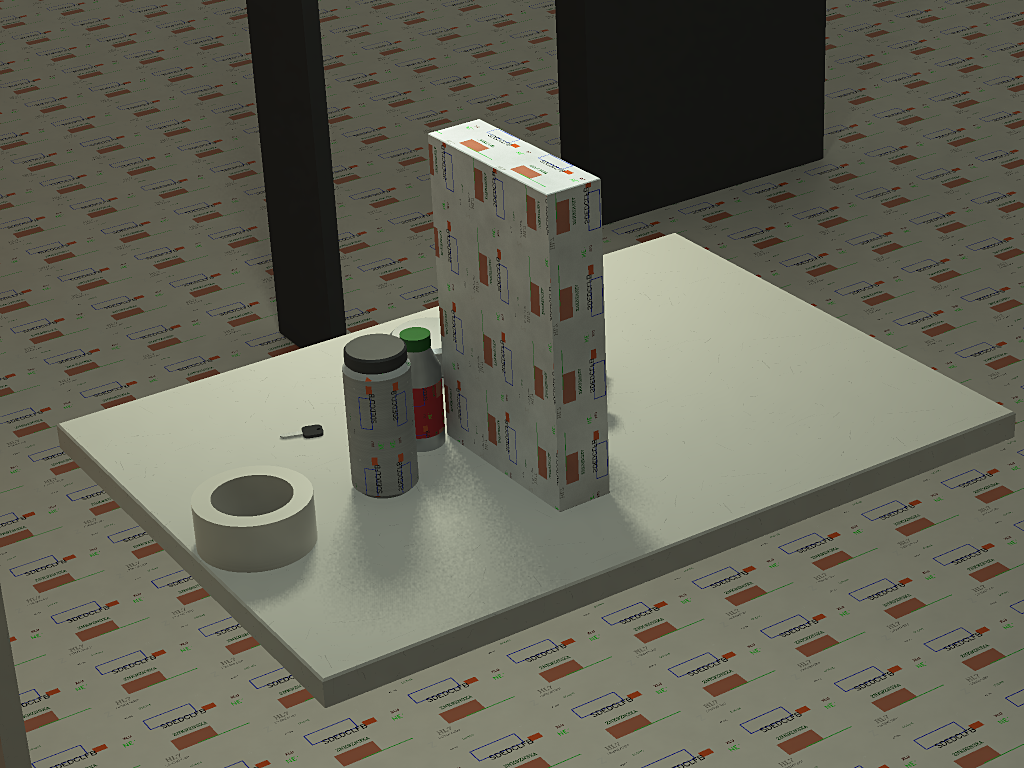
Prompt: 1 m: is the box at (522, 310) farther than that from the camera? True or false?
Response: true

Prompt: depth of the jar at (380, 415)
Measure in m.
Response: 2.13 m

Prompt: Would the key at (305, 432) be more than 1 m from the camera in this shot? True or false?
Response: true

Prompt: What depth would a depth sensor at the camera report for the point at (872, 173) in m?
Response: 5.08 m

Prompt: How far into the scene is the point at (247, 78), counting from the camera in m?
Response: 5.82 m

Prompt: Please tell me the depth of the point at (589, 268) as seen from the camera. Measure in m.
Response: 2.06 m

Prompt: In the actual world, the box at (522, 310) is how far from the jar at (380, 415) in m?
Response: 0.17 m

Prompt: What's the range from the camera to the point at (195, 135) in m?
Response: 5.48 m

